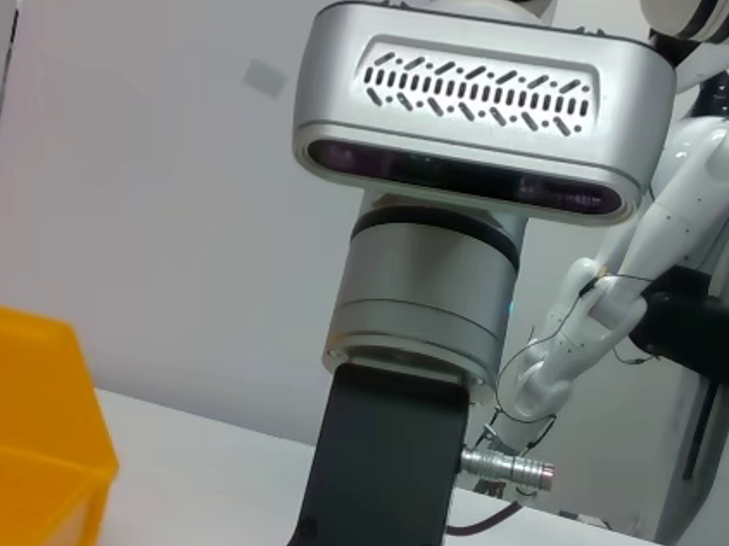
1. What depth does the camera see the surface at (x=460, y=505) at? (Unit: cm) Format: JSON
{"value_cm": 73.1}
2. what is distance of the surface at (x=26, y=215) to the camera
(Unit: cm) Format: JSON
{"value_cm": 85.0}
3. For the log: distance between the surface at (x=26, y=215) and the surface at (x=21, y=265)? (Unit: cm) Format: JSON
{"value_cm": 4.1}
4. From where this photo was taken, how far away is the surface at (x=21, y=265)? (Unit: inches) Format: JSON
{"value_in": 33.6}
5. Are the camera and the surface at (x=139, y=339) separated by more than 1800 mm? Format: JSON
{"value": false}
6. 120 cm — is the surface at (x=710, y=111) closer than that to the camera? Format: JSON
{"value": false}
